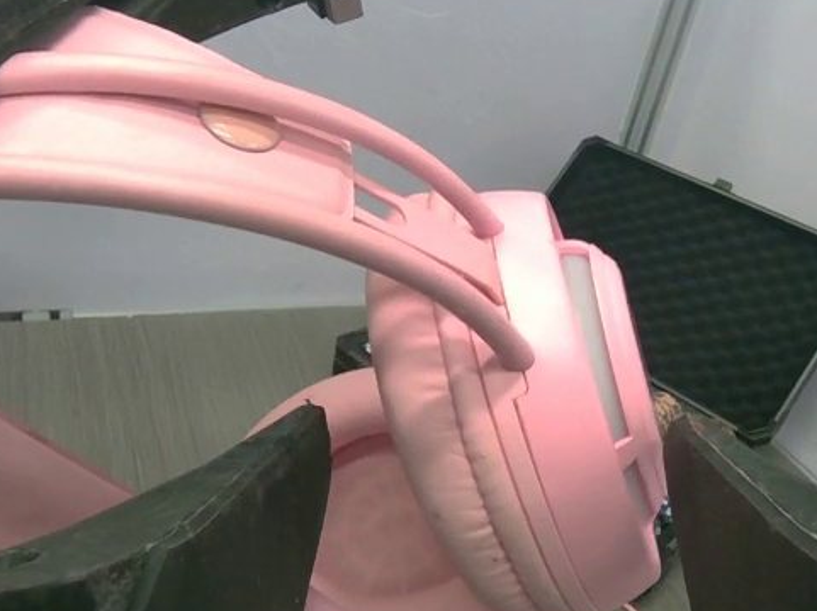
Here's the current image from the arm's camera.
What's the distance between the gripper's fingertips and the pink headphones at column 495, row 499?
2.1 centimetres

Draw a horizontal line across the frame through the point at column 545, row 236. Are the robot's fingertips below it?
yes

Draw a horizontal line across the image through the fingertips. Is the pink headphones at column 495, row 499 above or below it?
below

